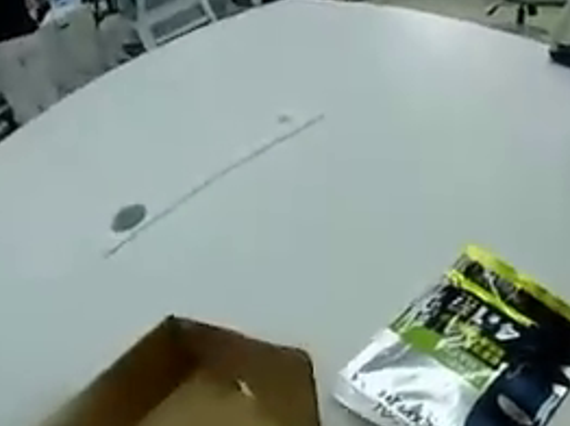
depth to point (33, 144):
0.729 m
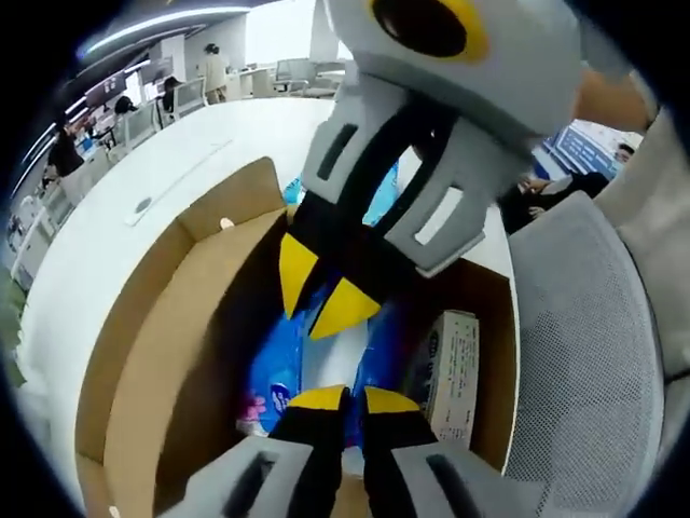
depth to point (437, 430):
0.095 m
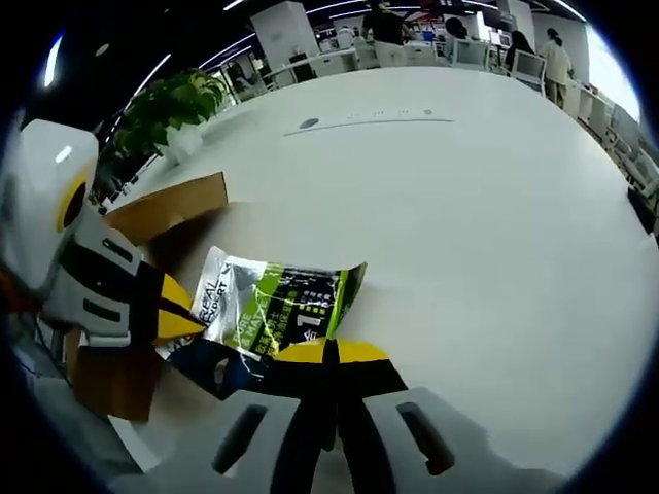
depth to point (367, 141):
0.261 m
